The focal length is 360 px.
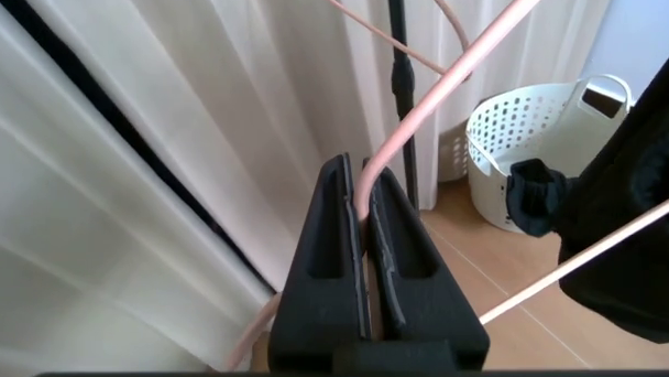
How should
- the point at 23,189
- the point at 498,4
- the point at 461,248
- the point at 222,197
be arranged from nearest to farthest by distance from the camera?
the point at 23,189, the point at 222,197, the point at 498,4, the point at 461,248

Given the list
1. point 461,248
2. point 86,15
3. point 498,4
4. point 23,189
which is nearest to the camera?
point 86,15

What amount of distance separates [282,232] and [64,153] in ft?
1.655

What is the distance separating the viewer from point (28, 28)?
0.375m

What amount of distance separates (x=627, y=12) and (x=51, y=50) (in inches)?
60.46

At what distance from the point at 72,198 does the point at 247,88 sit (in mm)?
318

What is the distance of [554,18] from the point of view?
1.036 meters

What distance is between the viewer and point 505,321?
1.034 meters

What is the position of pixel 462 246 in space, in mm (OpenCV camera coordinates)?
(429, 194, 1211)

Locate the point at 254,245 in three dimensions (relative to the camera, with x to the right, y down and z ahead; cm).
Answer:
(-17.8, 12.6, 79.9)

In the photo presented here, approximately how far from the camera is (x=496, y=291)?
1.090 meters

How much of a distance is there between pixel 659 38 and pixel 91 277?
166.6cm

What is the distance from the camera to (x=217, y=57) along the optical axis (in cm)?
52.7

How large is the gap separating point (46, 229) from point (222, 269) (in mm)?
336

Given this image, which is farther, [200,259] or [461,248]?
[461,248]

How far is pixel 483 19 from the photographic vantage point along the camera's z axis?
82.7 centimetres

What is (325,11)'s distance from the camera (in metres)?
0.593

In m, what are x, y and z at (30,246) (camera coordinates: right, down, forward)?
(-0.462, 0.088, 0.536)

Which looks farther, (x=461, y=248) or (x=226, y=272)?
(x=461, y=248)

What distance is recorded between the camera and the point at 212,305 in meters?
0.891

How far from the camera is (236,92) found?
0.580 meters

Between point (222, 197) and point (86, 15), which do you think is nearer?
point (86, 15)

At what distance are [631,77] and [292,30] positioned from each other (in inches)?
51.81
